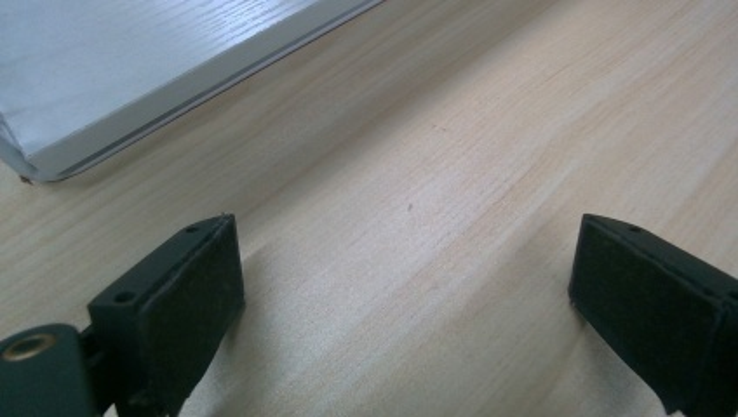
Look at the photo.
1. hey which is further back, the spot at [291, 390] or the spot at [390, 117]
The spot at [390, 117]
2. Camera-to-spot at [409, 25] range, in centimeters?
15.0 centimeters
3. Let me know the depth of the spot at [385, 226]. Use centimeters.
10.9 centimeters
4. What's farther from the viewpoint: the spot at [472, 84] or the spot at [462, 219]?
The spot at [472, 84]
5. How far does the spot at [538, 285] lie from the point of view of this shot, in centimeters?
10.1 centimeters
